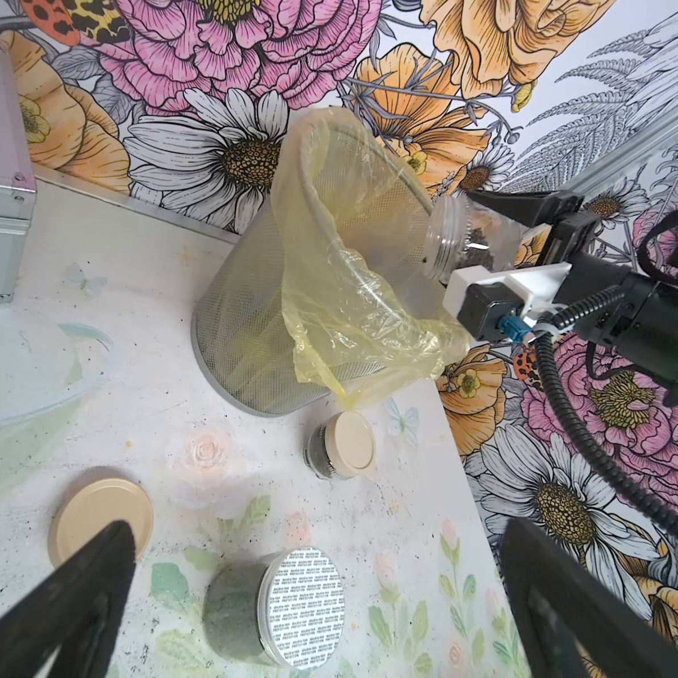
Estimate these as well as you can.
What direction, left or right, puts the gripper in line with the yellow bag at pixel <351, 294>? right
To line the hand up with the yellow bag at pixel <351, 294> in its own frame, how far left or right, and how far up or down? 2.2 cm right / 2.7 cm down
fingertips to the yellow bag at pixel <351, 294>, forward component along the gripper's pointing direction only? about 22.1 cm
